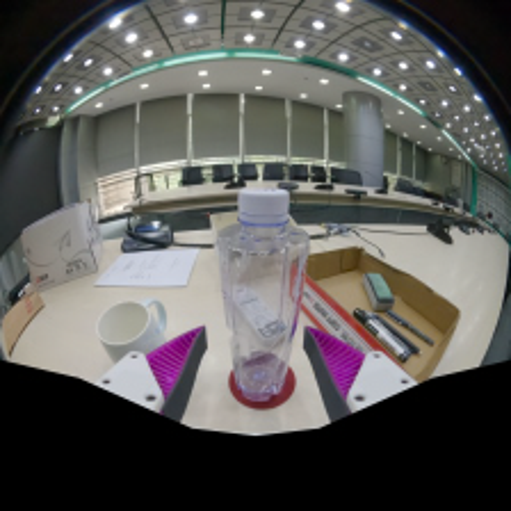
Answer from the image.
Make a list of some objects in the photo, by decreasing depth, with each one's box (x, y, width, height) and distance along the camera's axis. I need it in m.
black office chair: [310, 167, 16, 15]; 5.395 m
black office chair: [290, 164, 18, 18]; 5.021 m
black office chair: [237, 164, 21, 16]; 4.761 m
black office chair: [262, 162, 21, 18]; 4.572 m
black office chair: [212, 164, 23, 18]; 4.378 m
black office chair: [180, 167, 23, 18]; 4.106 m
black office chair: [331, 167, 32, 18]; 3.047 m
black office chair: [395, 178, 18, 16]; 2.921 m
white paper sheet: [96, 249, 102, 38]; 0.502 m
green eraser: [363, 274, 32, 36]; 0.356 m
black pen: [386, 310, 47, 34]; 0.294 m
black pen: [370, 313, 52, 43]; 0.265 m
black marker: [354, 308, 57, 55]; 0.238 m
white mug: [96, 299, 71, 64]; 0.228 m
red round coaster: [228, 367, 69, 41]; 0.220 m
clear plastic bottle: [217, 189, 91, 213]; 0.108 m

